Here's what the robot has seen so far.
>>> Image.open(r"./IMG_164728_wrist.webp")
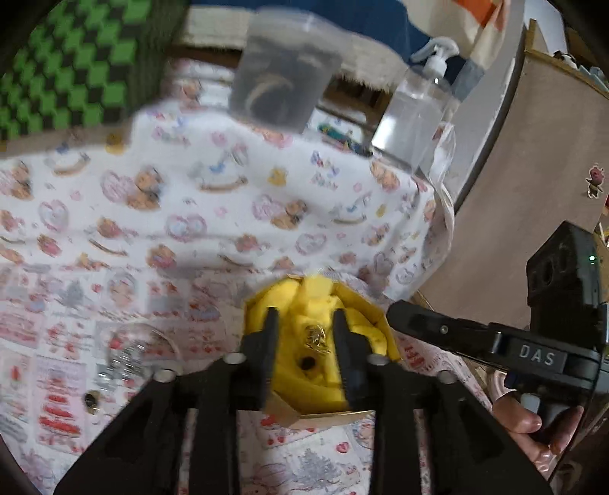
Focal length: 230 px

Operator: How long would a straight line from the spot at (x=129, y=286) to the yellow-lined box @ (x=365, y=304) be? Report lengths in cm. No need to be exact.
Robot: 21
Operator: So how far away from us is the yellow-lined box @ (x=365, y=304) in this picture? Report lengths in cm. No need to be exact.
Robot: 20
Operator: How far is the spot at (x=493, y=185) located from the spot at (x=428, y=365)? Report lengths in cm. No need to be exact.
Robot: 27
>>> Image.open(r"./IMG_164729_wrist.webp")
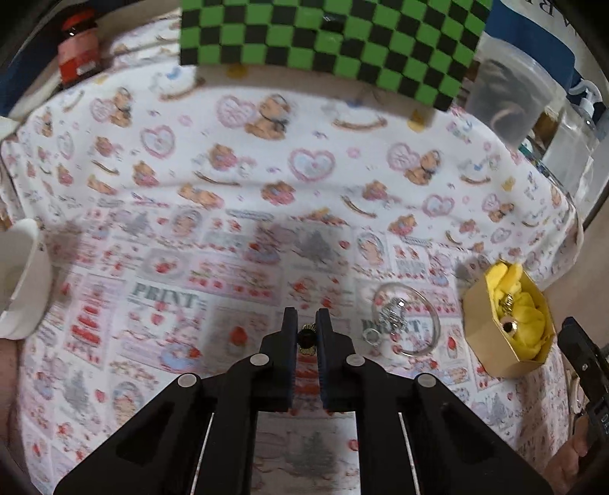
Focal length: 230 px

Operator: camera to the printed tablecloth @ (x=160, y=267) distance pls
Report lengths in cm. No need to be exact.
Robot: 16
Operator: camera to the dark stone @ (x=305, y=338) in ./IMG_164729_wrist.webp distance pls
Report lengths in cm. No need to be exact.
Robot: 12
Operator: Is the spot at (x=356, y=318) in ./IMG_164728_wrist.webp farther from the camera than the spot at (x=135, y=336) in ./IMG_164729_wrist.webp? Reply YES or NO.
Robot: YES.
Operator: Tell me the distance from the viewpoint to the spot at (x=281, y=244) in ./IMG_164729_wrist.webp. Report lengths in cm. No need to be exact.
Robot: 20
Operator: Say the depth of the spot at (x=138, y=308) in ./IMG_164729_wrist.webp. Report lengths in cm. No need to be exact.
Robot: 13
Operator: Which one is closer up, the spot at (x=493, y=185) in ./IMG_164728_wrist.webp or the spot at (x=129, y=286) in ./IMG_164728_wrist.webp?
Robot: spot at (x=129, y=286) in ./IMG_164728_wrist.webp
